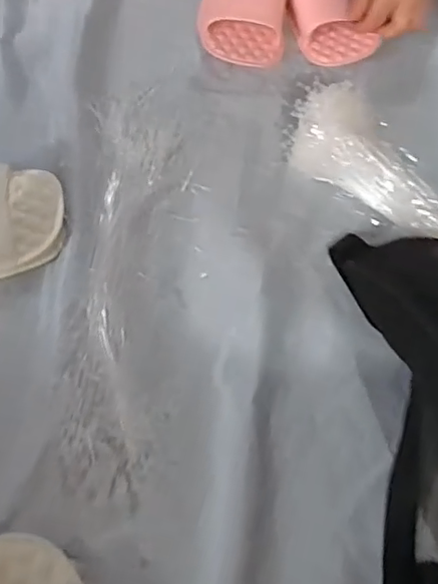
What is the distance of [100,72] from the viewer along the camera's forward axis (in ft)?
1.969

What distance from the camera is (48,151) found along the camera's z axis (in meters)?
0.555

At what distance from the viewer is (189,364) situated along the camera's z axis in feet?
1.588

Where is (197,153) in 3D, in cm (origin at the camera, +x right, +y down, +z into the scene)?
(-2.1, -14.5, 57.2)

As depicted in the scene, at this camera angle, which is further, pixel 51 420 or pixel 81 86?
pixel 81 86

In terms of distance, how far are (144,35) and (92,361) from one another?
38.9cm

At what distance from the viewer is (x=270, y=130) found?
59.3 centimetres

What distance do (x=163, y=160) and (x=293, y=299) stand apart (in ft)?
0.616

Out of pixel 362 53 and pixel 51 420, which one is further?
pixel 362 53

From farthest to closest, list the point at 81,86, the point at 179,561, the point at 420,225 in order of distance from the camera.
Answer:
1. the point at 81,86
2. the point at 420,225
3. the point at 179,561

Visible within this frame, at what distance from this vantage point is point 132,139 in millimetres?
563

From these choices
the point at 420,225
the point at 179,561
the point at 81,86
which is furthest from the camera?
the point at 81,86

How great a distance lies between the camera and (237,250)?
534mm

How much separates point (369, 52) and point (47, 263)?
428 mm

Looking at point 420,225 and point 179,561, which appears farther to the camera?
point 420,225

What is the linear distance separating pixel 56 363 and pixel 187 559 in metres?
0.174

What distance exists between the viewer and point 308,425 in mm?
479

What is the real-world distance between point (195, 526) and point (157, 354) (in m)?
0.130

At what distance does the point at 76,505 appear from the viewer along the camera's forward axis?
43.8 centimetres

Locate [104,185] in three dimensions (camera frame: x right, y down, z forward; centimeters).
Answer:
(-10.9, -10.5, 53.8)

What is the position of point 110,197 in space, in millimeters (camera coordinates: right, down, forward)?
(-102, -93, 535)

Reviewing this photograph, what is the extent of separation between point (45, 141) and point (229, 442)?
33.7 cm

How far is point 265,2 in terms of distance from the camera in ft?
2.101
